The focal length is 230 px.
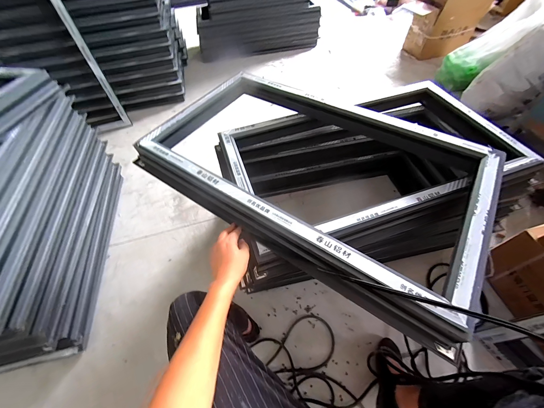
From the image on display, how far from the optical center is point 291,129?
33.97 inches

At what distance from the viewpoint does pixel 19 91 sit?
0.783 m

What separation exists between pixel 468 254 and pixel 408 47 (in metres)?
2.309

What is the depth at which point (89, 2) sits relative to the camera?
121.9 cm

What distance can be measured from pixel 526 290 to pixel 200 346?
3.509 feet

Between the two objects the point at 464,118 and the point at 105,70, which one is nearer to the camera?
the point at 464,118

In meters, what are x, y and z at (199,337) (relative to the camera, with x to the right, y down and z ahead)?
(-0.107, 0.195, 0.338)

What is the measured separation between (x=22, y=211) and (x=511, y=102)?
7.670ft

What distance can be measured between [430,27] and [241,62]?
5.161 feet

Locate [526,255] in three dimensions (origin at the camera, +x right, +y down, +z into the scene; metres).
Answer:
(0.846, 0.173, 0.769)

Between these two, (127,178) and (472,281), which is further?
(127,178)

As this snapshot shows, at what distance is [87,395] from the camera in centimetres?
76.0

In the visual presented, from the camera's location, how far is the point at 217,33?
2064 millimetres

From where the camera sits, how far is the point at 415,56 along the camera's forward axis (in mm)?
2013

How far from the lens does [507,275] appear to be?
816 mm

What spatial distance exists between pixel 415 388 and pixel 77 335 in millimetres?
1081

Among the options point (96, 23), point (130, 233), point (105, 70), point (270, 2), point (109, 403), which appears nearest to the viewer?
point (109, 403)

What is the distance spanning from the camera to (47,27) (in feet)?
4.295

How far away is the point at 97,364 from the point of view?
0.805m

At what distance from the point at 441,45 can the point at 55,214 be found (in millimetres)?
2911

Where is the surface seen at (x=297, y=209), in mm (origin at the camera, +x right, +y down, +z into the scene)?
(126, 27, 1162)

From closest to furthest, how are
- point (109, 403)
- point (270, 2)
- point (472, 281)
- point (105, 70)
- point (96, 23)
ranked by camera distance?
point (472, 281)
point (109, 403)
point (96, 23)
point (105, 70)
point (270, 2)

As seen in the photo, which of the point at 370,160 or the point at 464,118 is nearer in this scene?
the point at 464,118
